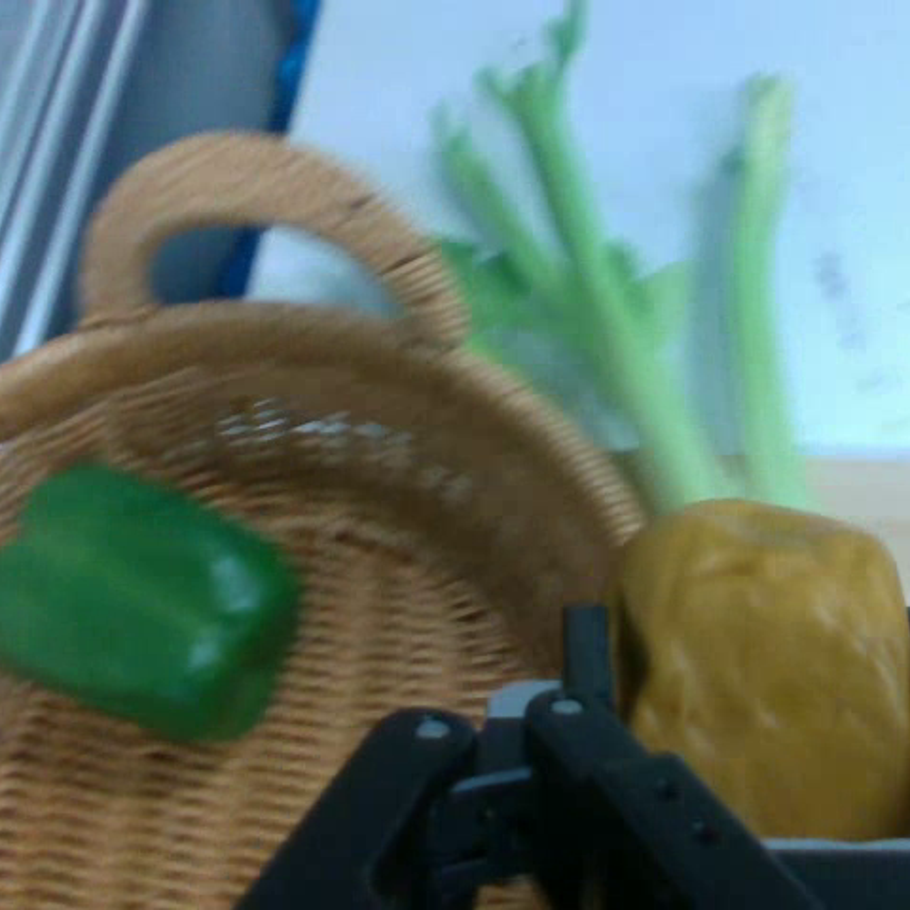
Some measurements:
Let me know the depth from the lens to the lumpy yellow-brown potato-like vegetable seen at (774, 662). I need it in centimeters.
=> ~15.7 centimeters
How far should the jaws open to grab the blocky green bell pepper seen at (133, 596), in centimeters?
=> ~7.8 centimeters
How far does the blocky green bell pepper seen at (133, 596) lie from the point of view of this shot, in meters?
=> ~0.293 meters
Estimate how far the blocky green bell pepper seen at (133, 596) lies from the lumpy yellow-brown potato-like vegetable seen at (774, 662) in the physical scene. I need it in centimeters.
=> ~19.3 centimeters
